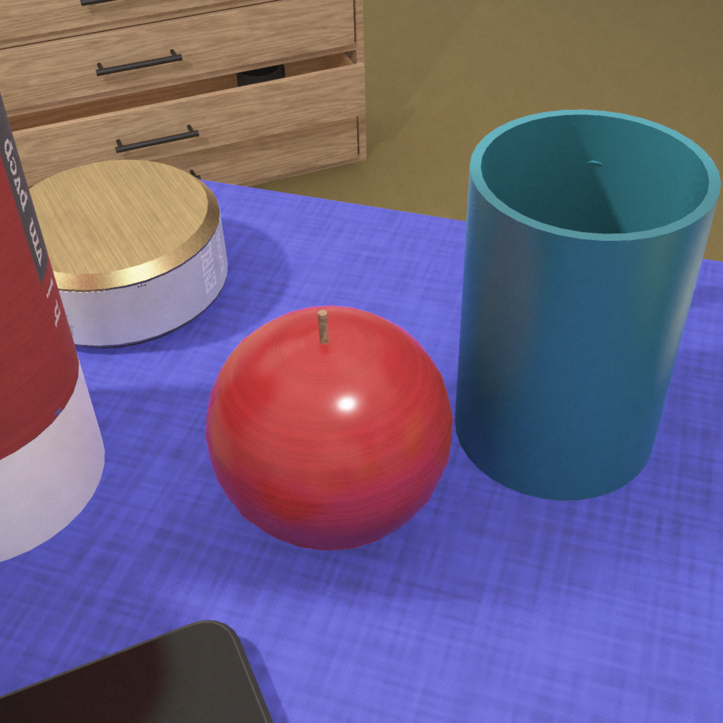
From the lens, the can near (x=131, y=249) is about 355 mm away.
In camera coordinates, the surface at (x=3, y=440) has a depth of 271 mm.
The extra depth of the surface at (x=478, y=62) over the mug near (x=576, y=298) is 2112 mm.
From the lens, the surface at (x=429, y=423) is about 267 mm away.
Of the pair the surface at (x=216, y=510) and the surface at (x=371, y=306), the one farther out is the surface at (x=371, y=306).
